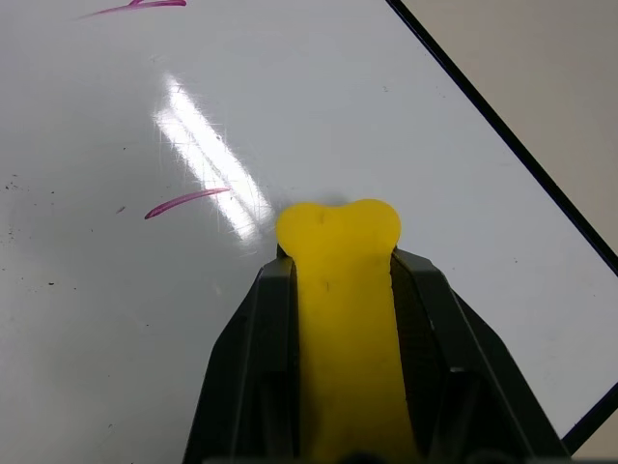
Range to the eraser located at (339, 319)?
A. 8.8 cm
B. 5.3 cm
A
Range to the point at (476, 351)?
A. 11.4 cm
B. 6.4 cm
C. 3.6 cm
B
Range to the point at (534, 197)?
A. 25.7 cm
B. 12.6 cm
B
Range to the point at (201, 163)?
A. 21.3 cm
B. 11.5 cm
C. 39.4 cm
B
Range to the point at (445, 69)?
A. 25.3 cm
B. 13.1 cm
B
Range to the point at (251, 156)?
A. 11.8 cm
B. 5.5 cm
A
